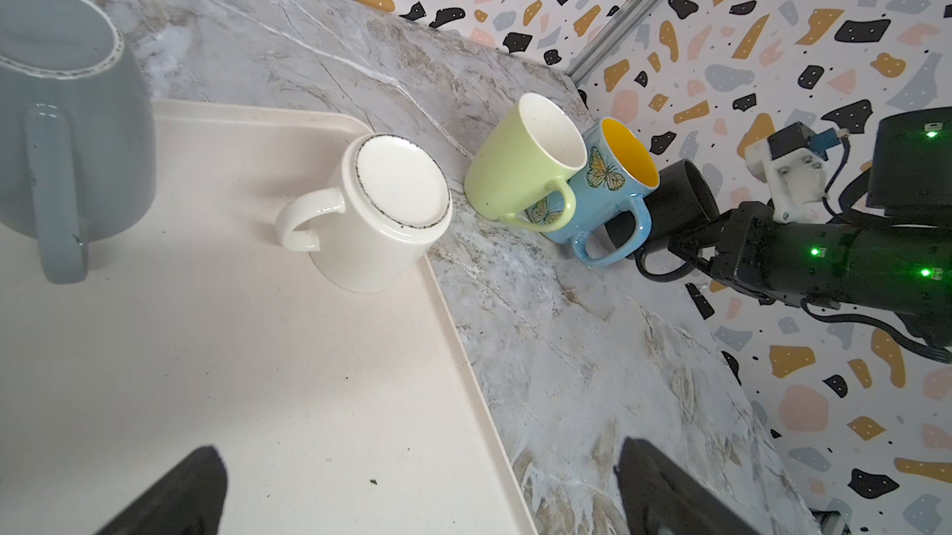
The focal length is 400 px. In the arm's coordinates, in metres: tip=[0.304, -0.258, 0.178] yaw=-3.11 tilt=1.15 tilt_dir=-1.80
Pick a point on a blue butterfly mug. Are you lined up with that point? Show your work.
Blue butterfly mug: pixel (608, 183)
Where the gripper would land, going straight down: (268, 505)
Error right in the picture ~ 0.241 m
Error up in the picture ~ 0.247 m
Picture right, in the arm's axes = (cos(yaw), sin(yaw)) = (cos(-3.11), sin(-3.11)) = (-1.000, -0.032)
Picture up, in the arm's axes = (-sin(yaw), cos(yaw)) = (0.032, -1.000)
Move = error right * picture right + error up * picture up = 0.241 * (-1.000, -0.032) + 0.247 * (0.032, -1.000) = (-0.233, -0.255) m
New position = tip + move = (0.304, -0.258) + (-0.233, -0.255) = (0.071, -0.513) m
Length of the move = sqrt((-0.233)**2 + (-0.255)**2) = 0.345 m
Lined up (within 0.02 m)? 0.345 >= 0.02, so no
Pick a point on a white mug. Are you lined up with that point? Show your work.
White mug: pixel (386, 214)
Where the gripper would land, going straight down: (268, 505)
Error right in the picture ~ 0.020 m
Error up in the picture ~ 0.134 m
Picture right, in the arm's axes = (cos(yaw), sin(yaw)) = (cos(-3.11), sin(-3.11)) = (-1.000, -0.032)
Picture up, in the arm's axes = (-sin(yaw), cos(yaw)) = (0.032, -1.000)
Move = error right * picture right + error up * picture up = 0.020 * (-1.000, -0.032) + 0.134 * (0.032, -1.000) = (-0.016, -0.135) m
New position = tip + move = (0.304, -0.258) + (-0.016, -0.135) = (0.288, -0.393) m
Length of the move = sqrt((-0.016)**2 + (-0.135)**2) = 0.136 m
Lined up (within 0.02 m)? 0.136 >= 0.02, so no
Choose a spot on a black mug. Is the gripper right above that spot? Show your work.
Black mug: pixel (685, 197)
Where the gripper would land, going straight down: (268, 505)
Error right in the picture ~ 0.338 m
Error up in the picture ~ 0.256 m
Picture right, in the arm's axes = (cos(yaw), sin(yaw)) = (cos(-3.11), sin(-3.11)) = (-1.000, -0.032)
Picture up, in the arm's axes = (-sin(yaw), cos(yaw)) = (0.032, -1.000)
Move = error right * picture right + error up * picture up = 0.338 * (-1.000, -0.032) + 0.256 * (0.032, -1.000) = (-0.330, -0.267) m
New position = tip + move = (0.304, -0.258) + (-0.330, -0.267) = (-0.026, -0.525) m
Length of the move = sqrt((-0.330)**2 + (-0.267)**2) = 0.424 m
Lined up (within 0.02 m)? 0.424 >= 0.02, so no
